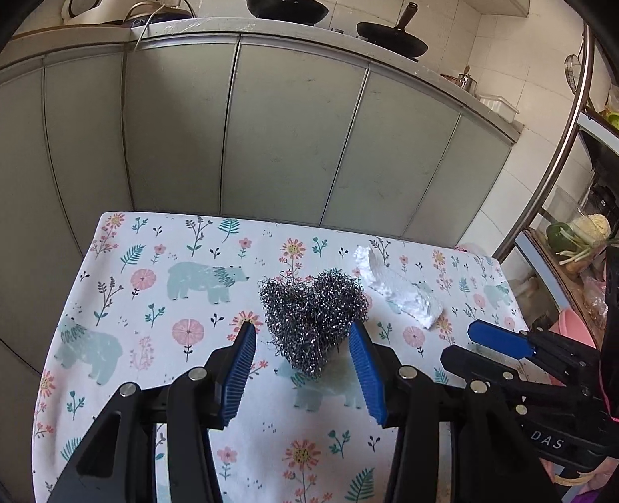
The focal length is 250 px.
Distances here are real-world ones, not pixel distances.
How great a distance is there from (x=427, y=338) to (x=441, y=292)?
0.069m

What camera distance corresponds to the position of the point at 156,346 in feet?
0.429

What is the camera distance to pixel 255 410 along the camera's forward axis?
0.396 feet

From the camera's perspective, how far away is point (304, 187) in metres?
0.884

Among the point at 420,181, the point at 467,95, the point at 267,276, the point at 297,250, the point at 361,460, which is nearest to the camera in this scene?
the point at 361,460

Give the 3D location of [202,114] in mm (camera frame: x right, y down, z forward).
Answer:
(-334, -440, 643)

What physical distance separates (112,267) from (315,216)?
0.854 m

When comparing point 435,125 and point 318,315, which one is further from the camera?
point 435,125

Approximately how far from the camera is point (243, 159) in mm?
777

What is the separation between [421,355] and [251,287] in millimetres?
150

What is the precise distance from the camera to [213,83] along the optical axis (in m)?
0.582

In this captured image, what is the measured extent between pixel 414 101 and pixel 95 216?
3.626 ft

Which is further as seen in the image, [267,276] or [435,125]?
[435,125]

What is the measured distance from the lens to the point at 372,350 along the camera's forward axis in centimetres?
9.2

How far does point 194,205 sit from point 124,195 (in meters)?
0.296

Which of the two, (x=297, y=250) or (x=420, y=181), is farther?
(x=420, y=181)

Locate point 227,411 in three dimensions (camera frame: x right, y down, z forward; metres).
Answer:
(-0.027, 0.053, 0.066)

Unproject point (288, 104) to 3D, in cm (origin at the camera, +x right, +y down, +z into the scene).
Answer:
(-6.3, -45.8, 66.8)

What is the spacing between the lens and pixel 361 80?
0.629 metres

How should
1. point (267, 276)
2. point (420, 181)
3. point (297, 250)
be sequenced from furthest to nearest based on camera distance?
point (420, 181), point (297, 250), point (267, 276)

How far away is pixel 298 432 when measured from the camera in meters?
0.117

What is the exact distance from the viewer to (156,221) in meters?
0.198

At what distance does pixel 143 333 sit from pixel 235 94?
2.410ft
